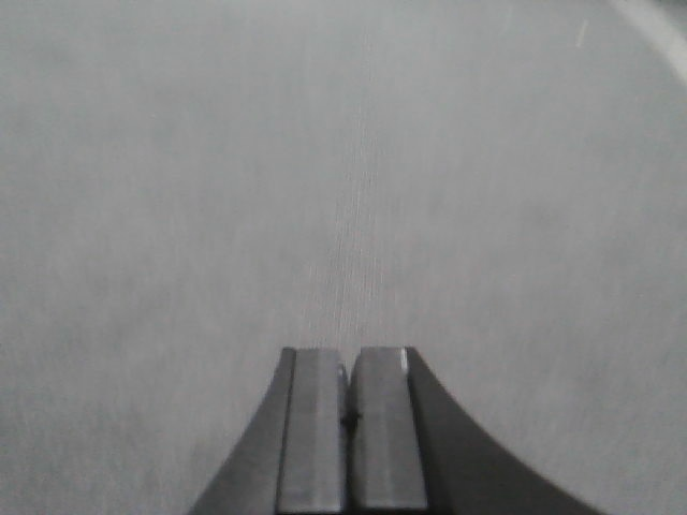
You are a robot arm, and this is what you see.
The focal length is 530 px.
At what distance from the camera does the spot at (22, 72) appear? (in m) -> About 0.491 metres
Is the spot at (44, 381) at less than 0.6 metres from the camera? True or false? -> True
How far does the camera sit from the spot at (530, 23)? (in m) -> About 0.663 metres
Depth to the spot at (659, 128), please. (in m) -> About 0.508 metres
How far is it from the spot at (659, 128) over to the spot at (22, 72)? (in m) -> About 0.594 metres
Please identify which of the spot at (308, 253) and the spot at (333, 443) is nearest the camera. -> The spot at (333, 443)
Quick one: depth of the spot at (268, 418)? (in m) -> About 0.089 metres
